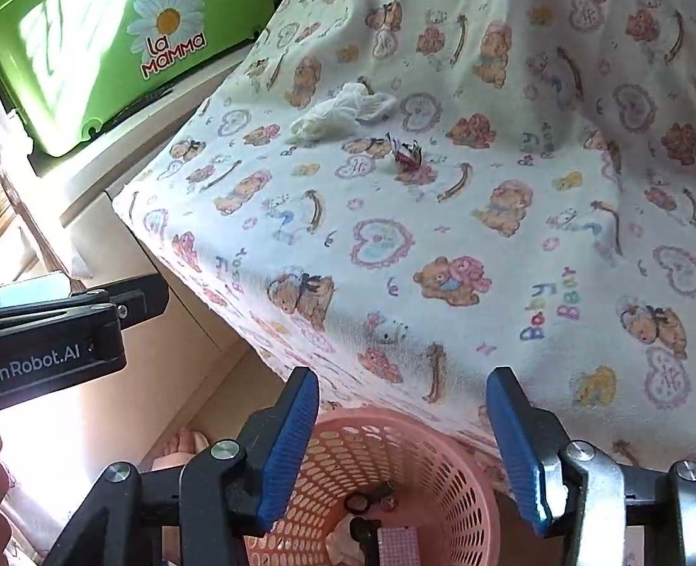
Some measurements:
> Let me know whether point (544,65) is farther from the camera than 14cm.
Yes
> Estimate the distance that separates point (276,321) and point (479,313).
11.1cm
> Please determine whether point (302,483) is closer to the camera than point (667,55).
No
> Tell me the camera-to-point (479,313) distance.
15.8cm
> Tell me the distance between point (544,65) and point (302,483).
46.3cm
